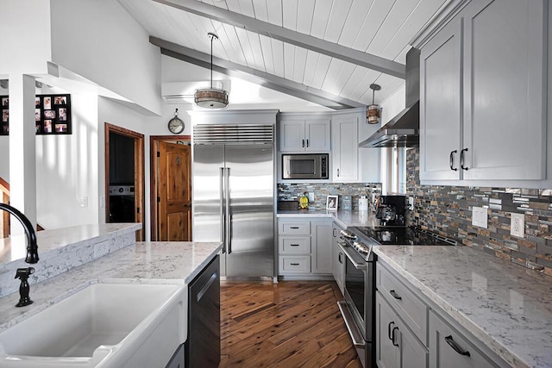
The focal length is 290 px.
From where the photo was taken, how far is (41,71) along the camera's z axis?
228cm

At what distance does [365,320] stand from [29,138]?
305 cm

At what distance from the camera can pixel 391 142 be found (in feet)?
8.36

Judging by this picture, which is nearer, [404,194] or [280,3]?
[280,3]

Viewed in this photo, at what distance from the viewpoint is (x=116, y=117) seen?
3.45 meters

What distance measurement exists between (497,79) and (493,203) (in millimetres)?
778

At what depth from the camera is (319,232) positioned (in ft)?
12.0

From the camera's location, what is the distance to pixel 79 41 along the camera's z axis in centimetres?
254

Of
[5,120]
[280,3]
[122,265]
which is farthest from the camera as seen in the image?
[5,120]

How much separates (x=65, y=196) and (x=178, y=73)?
2182mm

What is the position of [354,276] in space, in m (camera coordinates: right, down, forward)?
(0.63, 0.73, 2.27)

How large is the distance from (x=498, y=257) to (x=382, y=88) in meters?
2.14

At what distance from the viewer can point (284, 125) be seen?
3939 mm

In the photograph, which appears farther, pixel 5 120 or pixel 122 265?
pixel 5 120

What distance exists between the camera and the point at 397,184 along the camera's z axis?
3.35m

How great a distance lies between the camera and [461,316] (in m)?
0.92

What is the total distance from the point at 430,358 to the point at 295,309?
1.89 m

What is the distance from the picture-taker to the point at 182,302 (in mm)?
1220

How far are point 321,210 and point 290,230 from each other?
2.06ft

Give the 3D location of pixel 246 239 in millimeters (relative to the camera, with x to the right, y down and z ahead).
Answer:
(-389, 722, 3734)

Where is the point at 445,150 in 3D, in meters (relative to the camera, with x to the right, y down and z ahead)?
(0.90, -0.18, 1.51)

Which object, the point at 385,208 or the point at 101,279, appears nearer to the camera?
the point at 101,279

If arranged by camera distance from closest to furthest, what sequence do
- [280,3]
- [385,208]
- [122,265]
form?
[122,265], [280,3], [385,208]
